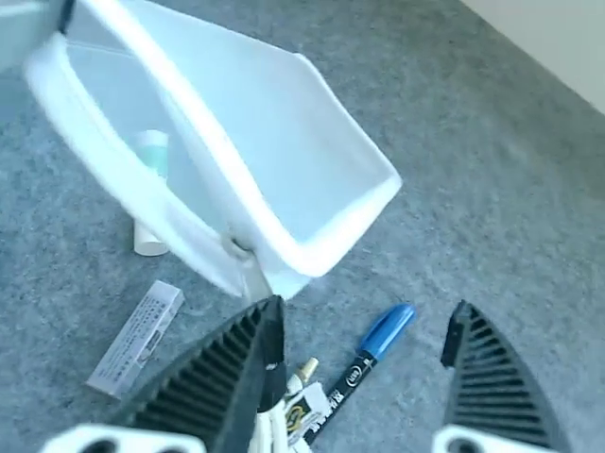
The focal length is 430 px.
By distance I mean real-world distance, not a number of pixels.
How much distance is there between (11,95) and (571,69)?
465mm

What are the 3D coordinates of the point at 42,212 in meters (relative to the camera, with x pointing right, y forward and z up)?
(-0.162, 0.255, 0.008)

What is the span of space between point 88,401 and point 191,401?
0.537ft

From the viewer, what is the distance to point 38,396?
210 millimetres

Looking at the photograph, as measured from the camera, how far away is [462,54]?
402mm

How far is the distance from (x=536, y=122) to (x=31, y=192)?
1.282 ft

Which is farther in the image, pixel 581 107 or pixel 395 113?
pixel 581 107

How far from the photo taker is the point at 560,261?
307 mm

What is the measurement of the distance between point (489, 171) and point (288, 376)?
0.22 metres

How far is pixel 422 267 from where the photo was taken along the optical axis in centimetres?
28.4

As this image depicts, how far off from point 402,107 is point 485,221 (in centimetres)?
11.6

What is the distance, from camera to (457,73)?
387 millimetres

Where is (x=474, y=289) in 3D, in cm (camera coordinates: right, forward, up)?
(10.7, 28.4, -4.1)

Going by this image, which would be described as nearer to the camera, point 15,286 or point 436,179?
point 15,286

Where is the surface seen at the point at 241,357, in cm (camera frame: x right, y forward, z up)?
(-1.7, 10.1, -3.1)

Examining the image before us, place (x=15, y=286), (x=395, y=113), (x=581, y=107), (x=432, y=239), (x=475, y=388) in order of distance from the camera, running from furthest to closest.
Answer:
(x=581, y=107)
(x=395, y=113)
(x=432, y=239)
(x=15, y=286)
(x=475, y=388)

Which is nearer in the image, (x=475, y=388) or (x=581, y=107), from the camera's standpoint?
(x=475, y=388)

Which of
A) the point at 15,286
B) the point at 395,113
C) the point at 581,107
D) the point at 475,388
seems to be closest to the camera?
the point at 475,388

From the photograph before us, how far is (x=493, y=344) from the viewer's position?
0.337 ft

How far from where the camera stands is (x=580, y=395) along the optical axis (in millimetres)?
261

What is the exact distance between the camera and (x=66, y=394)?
0.21m

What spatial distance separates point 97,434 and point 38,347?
185 millimetres

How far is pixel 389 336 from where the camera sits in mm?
247
